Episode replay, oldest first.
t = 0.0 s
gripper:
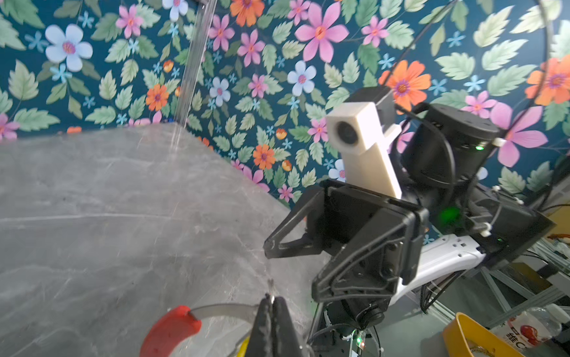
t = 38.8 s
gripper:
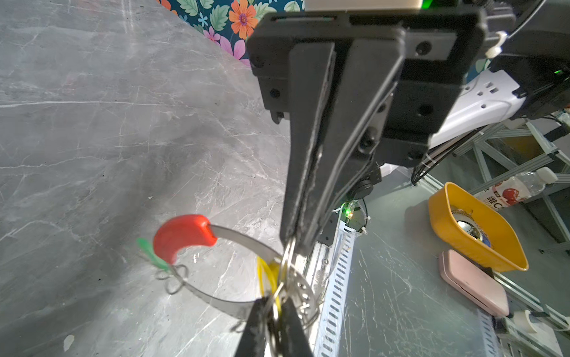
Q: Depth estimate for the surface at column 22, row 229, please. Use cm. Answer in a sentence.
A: The surface at column 22, row 229 lies at roughly 24.5 centimeters from the camera.
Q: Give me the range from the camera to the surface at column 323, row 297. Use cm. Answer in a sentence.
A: The surface at column 323, row 297 sits 36.6 centimeters from the camera.
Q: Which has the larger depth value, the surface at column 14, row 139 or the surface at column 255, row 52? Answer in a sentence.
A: In terms of distance to the camera, between the surface at column 14, row 139 and the surface at column 255, row 52 the larger belongs to the surface at column 14, row 139.
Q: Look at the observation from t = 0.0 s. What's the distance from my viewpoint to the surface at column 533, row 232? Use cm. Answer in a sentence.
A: The picture puts the surface at column 533, row 232 at a depth of 32.7 centimeters.
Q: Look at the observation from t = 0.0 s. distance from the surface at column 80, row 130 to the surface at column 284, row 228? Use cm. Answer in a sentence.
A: The vector from the surface at column 80, row 130 to the surface at column 284, row 228 has a length of 68.1 centimeters.
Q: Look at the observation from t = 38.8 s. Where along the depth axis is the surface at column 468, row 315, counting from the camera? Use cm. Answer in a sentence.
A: The camera is separated from the surface at column 468, row 315 by 48.9 centimeters.
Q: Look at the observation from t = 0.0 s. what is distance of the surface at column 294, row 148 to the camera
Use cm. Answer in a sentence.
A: The estimated depth of the surface at column 294, row 148 from the camera is 73.5 centimeters.
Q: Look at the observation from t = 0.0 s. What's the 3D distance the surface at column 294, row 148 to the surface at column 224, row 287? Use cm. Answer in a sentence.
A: The vector from the surface at column 294, row 148 to the surface at column 224, row 287 has a length of 45.5 centimeters.
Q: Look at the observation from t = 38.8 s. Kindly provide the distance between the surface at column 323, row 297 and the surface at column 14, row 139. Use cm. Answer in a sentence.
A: The Euclidean distance from the surface at column 323, row 297 to the surface at column 14, row 139 measures 50.6 centimeters.
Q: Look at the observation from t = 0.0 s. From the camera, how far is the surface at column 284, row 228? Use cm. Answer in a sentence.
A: From where the picture was taken, the surface at column 284, row 228 is about 18.7 centimeters away.
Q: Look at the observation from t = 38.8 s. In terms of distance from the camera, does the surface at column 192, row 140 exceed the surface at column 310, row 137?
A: Yes.
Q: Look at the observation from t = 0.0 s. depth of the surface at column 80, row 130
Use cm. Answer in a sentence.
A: The surface at column 80, row 130 is at a depth of 56.3 centimeters.
